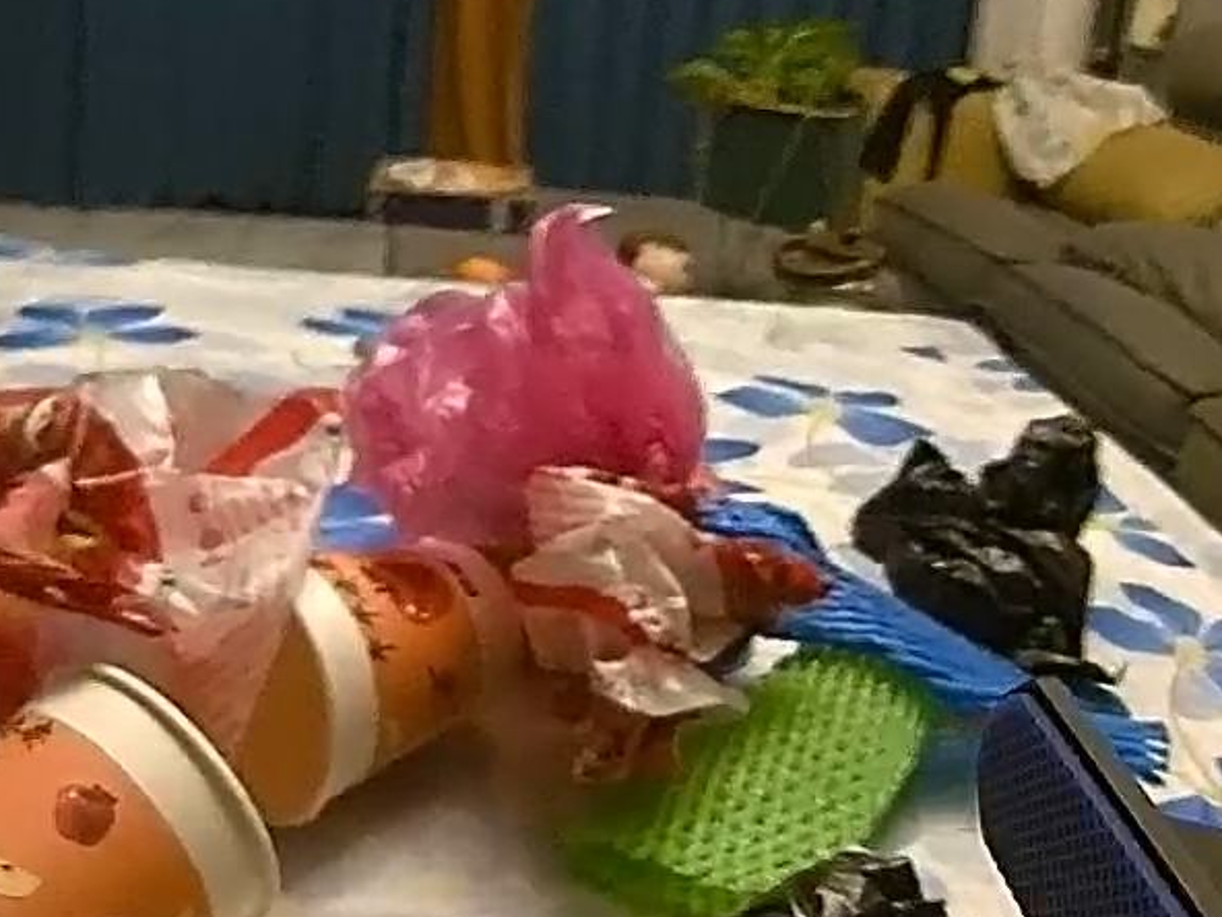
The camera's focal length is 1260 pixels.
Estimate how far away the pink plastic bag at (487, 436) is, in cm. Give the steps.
True size ~ 9.5 cm
Opposite edges: (381, 500), (666, 329)
Size in pixels = sqrt((666 - 381)**2 + (500 - 329)**2) = 332 px
Distance = focal length * true size / size in pixels = 1260 * 9.5 / 332 = 36.1 cm
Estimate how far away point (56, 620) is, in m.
0.271
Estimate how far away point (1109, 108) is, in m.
2.648
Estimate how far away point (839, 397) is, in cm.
65.9
